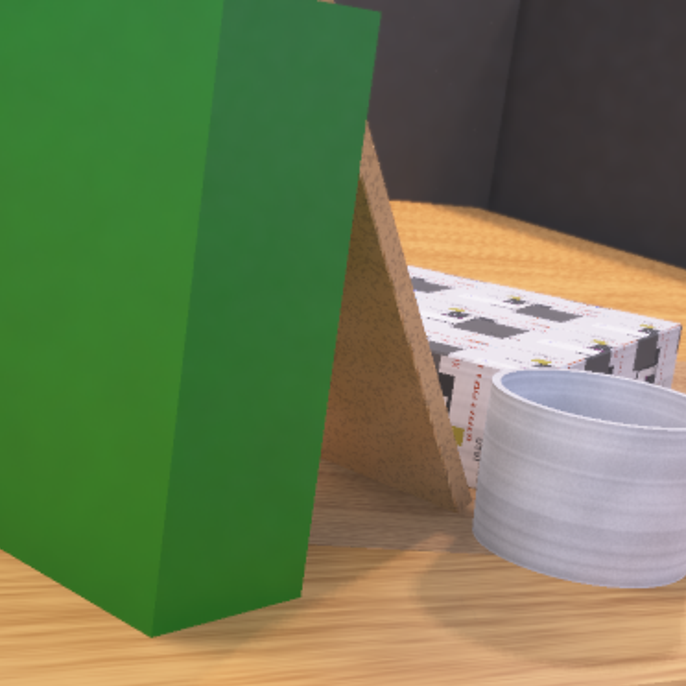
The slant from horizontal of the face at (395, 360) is 57 degrees.
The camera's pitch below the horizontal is 12 degrees.
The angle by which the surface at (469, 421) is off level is 90 degrees.
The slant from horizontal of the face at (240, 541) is 90 degrees.
